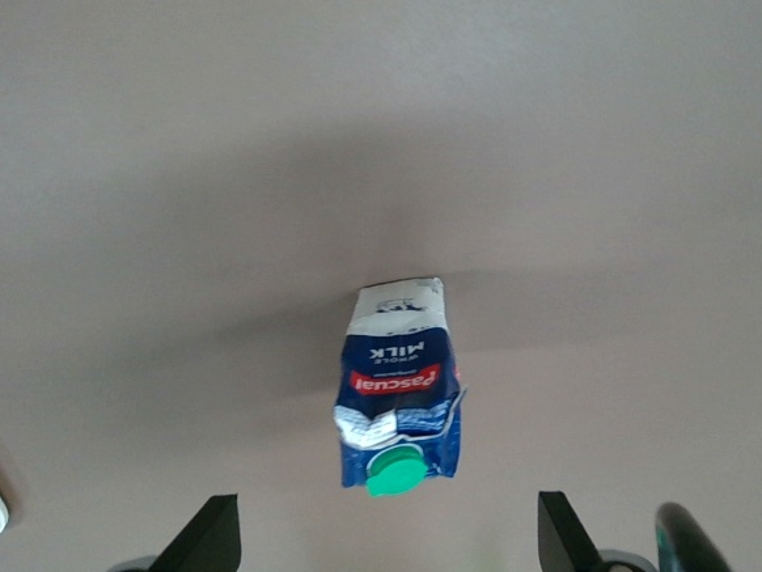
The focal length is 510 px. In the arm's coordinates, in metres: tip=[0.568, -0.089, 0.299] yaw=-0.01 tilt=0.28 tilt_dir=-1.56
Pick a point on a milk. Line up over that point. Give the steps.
Milk: pixel (399, 393)
Going straight down, the gripper lands at: (403, 250)
Error right in the picture ≈ 0.000 m
Error up in the picture ≈ -0.034 m
Picture right, in the arm's axes = (cos(yaw), sin(yaw)) = (cos(-0.01), sin(-0.01)) = (1.000, -0.010)
Picture up, in the arm's axes = (-sin(yaw), cos(yaw)) = (0.010, 1.000)
Move = error right × picture right + error up × picture up = 0.000 × (1.000, -0.010) + (-0.034) × (0.010, 1.000) = (0.000, -0.034) m
New position = tip + move = (0.568, -0.089) + (0.000, -0.034) = (0.568, -0.123) m
Length of the move = √(0.000² + (-0.034)²) = 0.034 m
Lined up already (within 0.02 m)? 0.034 ≥ 0.02, so no
